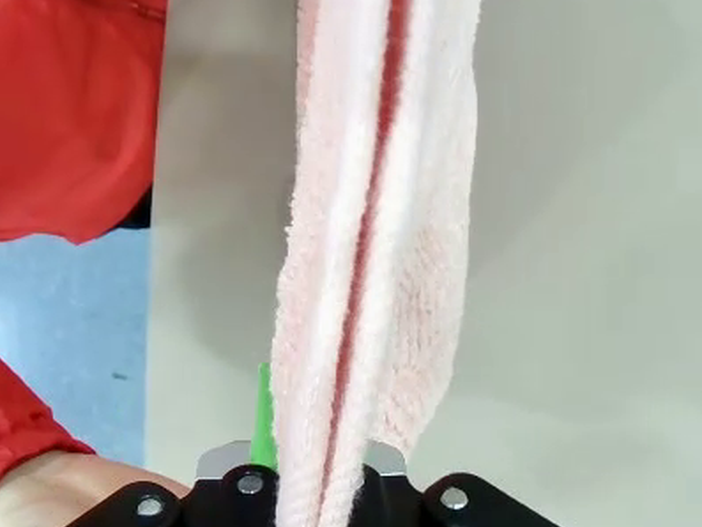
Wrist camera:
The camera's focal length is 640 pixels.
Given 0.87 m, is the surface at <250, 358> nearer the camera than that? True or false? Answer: true
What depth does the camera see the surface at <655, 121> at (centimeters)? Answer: Somewhere near 41.7 cm.
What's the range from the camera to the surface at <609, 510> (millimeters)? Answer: 463 mm.
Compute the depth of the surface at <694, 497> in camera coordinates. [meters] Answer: I'd estimate 0.441 m.
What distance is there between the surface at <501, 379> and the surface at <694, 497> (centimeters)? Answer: About 19.3 cm apart.
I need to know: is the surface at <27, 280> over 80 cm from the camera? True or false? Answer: true
